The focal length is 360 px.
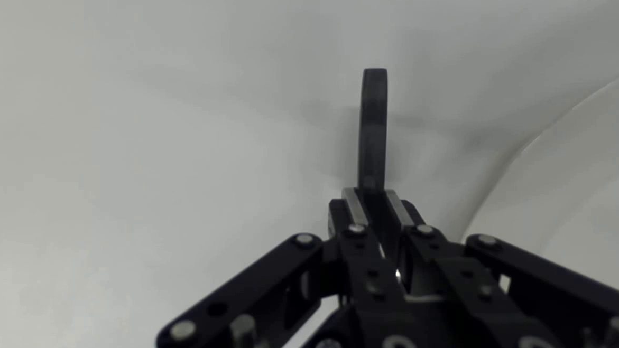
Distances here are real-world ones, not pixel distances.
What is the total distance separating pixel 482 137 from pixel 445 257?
8.8 centimetres

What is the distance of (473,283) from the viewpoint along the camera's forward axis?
0.09m

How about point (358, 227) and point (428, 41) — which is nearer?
point (358, 227)

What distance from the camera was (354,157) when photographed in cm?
18.1

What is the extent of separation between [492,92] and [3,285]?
0.920ft

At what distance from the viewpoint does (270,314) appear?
3.86 inches

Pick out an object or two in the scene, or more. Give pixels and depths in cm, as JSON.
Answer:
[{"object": "knife", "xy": [373, 130], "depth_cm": 16.0}]

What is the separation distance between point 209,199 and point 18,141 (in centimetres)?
10.5

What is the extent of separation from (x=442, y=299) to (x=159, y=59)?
0.526ft

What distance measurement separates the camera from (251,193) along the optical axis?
186 mm

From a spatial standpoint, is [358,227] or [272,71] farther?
[272,71]

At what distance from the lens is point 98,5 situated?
0.560 feet

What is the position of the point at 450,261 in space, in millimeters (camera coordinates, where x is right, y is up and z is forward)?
(39, -25, 103)

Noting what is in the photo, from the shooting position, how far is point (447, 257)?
0.369 ft

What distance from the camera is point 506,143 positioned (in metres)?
0.18

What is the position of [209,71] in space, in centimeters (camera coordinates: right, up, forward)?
(-4.9, 5.0, 17.5)

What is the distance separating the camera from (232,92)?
0.18 m

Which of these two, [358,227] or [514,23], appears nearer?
[358,227]
